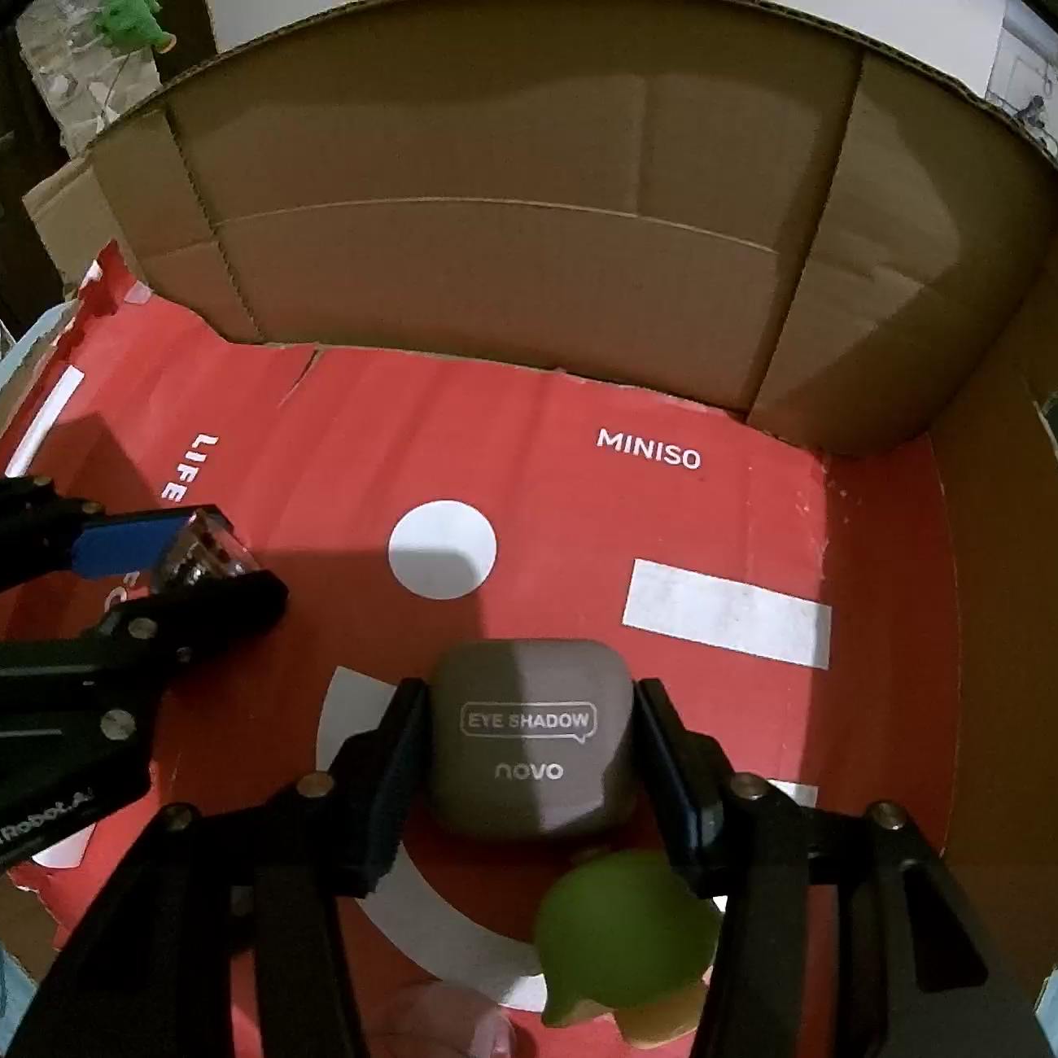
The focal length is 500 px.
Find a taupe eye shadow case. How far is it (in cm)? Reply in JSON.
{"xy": [528, 733], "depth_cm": 10.3}
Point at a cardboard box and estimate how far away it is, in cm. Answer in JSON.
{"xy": [496, 269], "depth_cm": 13.9}
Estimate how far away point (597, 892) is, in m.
0.081
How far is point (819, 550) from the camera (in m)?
0.142
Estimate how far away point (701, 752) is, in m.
0.087
